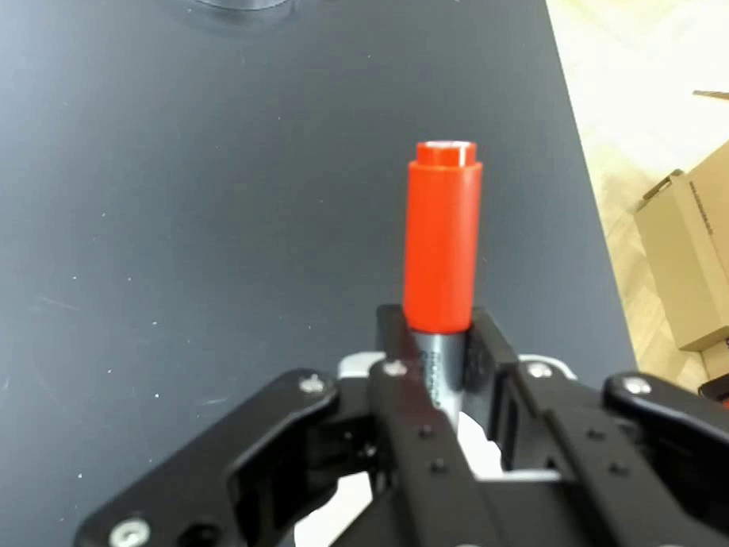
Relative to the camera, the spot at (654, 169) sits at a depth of 182.3 centimeters.
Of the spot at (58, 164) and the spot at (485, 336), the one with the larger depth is the spot at (58, 164).
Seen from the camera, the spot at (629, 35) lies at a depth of 216.7 centimeters.
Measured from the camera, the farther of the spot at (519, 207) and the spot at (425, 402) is the spot at (519, 207).
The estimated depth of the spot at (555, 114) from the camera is 56.5 centimeters.
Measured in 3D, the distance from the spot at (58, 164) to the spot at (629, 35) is 226.8 centimeters.
